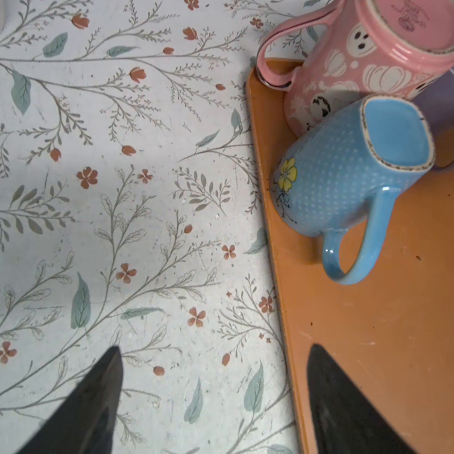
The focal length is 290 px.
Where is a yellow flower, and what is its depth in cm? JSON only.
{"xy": [289, 170], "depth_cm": 22.8}
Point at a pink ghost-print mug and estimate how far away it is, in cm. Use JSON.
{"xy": [391, 42], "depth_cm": 18.1}
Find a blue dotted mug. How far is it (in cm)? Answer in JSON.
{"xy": [346, 170], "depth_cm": 18.1}
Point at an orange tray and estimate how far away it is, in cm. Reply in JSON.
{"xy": [440, 337], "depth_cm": 25.5}
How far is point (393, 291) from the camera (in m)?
0.258
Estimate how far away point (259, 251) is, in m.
0.247
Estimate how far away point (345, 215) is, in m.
0.206
